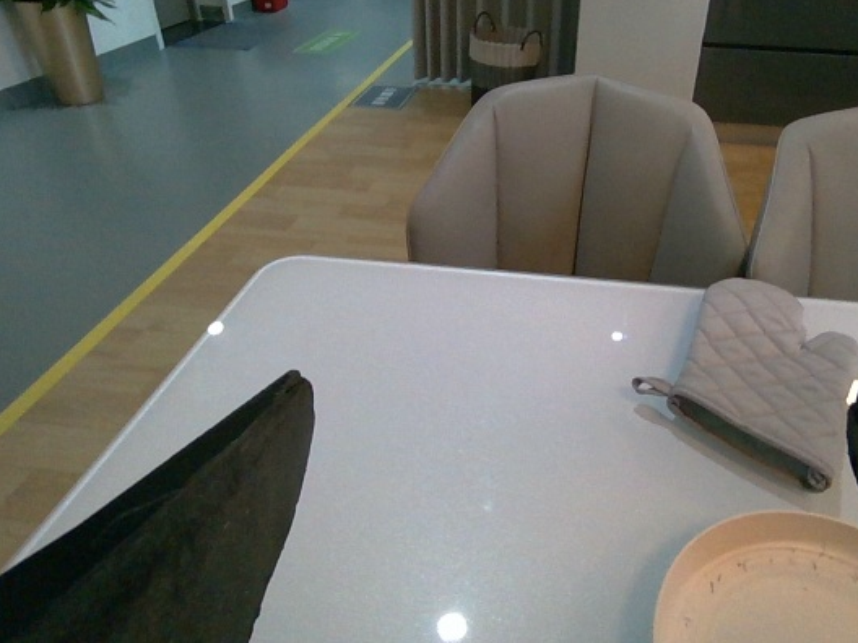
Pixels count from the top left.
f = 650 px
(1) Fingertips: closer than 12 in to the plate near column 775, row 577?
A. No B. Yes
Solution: A
